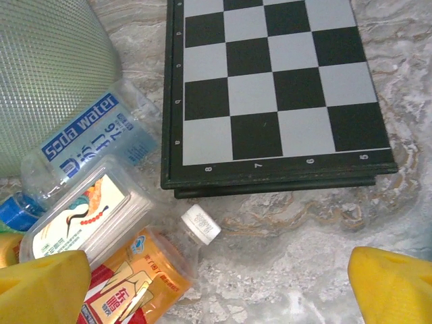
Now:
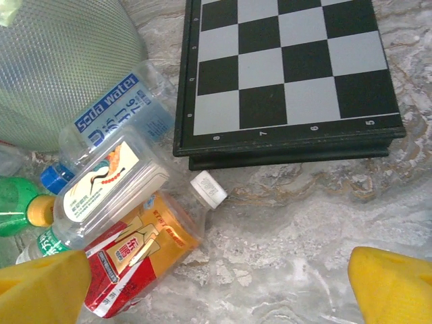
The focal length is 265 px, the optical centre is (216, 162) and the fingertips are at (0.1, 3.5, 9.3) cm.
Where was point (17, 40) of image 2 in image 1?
out of view
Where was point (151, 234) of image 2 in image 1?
[144, 283]
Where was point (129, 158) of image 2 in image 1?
[113, 194]
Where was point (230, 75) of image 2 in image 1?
[220, 100]
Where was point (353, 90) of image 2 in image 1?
[346, 122]
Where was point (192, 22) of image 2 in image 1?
[175, 37]
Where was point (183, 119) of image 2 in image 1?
[171, 146]
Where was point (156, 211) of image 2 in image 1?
[148, 256]
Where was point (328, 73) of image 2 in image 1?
[321, 103]
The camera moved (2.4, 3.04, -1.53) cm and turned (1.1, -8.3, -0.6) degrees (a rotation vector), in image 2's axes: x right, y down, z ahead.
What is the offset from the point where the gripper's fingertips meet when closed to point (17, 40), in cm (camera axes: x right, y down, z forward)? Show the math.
Same point in image 1: out of view, so can't triangulate
Depth: about 23.2 cm
Right of the camera: about -17.7 cm
Down from the camera: about -10.9 cm
From the fingertips = (right, down, depth) - fingertips = (-17.7, -10.9, 23.2) - (0.1, 3.5, 9.3) = (-17.8, -14.4, 13.9) cm
Would closing now pinch that exact spot? no
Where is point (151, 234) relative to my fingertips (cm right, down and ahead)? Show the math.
Same point in image 1: (144, 283)
Lens distortion: small
Without the rotation = (144, 283) rotated by (-1.1, 8.3, 0.6) degrees = (182, 285)
Disparity in y = 285 - 234 = 51 px
Pixels from centre = 285 - 162 = 123 px
Depth = (focal length * move down - pixels from centre * move ahead) / disparity = (265 * 3.04 - 123 * (-1.53)) / 51 = (805.6 - (-188.19)) / 51 = 993.79 / 51 = 19.5 cm
Right of the camera = (x - centre x) * depth / focal length = (151 - 216) * 19.5 / 265 = -4.8 cm
Down from the camera = (y - centre y) * depth / focal length = (234 - 162) * 19.5 / 265 = 5.3 cm
From the fingertips = (right, down, depth) - fingertips = (-4.8, 5.3, 19.5) - (0.1, 3.5, 9.3) = (-4.9, 1.8, 10.2) cm
Would closing now pinch that exact spot? no
